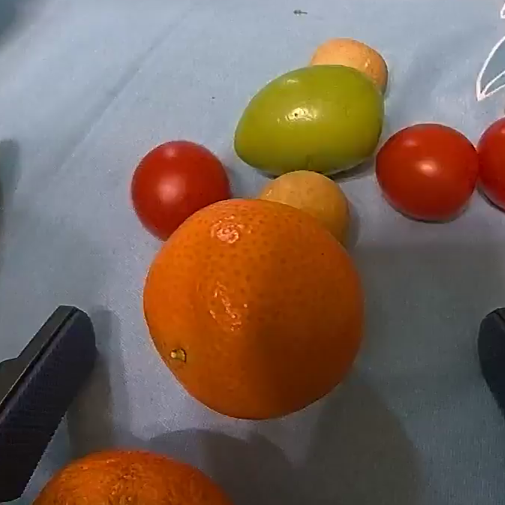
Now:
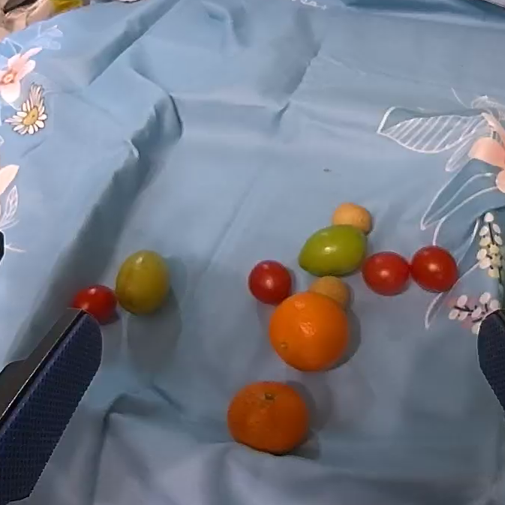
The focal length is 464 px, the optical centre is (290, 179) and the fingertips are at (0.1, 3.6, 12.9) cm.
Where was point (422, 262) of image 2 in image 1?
[502, 147]
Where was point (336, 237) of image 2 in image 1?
[319, 88]
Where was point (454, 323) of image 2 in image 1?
out of view
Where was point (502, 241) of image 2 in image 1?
out of view
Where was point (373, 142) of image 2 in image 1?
out of view
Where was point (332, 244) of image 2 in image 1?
[309, 104]
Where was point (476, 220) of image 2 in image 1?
out of view
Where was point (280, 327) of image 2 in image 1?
[169, 293]
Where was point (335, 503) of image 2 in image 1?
out of view
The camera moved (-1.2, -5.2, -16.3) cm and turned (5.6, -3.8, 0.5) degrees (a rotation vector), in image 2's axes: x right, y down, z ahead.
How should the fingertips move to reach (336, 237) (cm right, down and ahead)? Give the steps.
In image 1: (319, 88)
Lens distortion: small
With the camera's turn undone = (319, 88) rotated by (-5.6, 3.8, -0.5) degrees = (349, 134)
Disparity in y = 134 - 237 = -103 px
Pixels from centre = 134 - 179 = -45 px
Depth = (focal length * move down - pixels from centre * move ahead) / disparity = (464 * (-5.2) - (-45) * (-16.3)) / (-103) = (-2412.8 - 733.5) / (-103) = -3146.3 / (-103) = 30.5 cm
Right of the camera = (x - centre x) * depth / focal length = (336 - 290) * 30.5 / 464 = 3.0 cm
Down from the camera = (y - centre y) * depth / focal length = (237 - 179) * 30.5 / 464 = 3.8 cm
Offset = (right, down, depth) - fingertips = (3.0, 3.8, 30.5) - (0.1, 3.6, 12.9) = (2.9, 0.2, 17.6) cm
If I closed now, would that point be between the fingertips? no
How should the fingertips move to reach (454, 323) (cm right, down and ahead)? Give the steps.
In image 1: out of view, so can't triangulate
Depth by eye ≈ 26.3 cm
Right of the camera ≈ 10.1 cm
Down from the camera ≈ 8.8 cm
Offset = (right, down, depth) - fingertips = (10.1, 8.8, 26.3) - (0.1, 3.6, 12.9) = (10.0, 5.2, 13.4) cm
If I closed now, would that point be between the fingertips? no
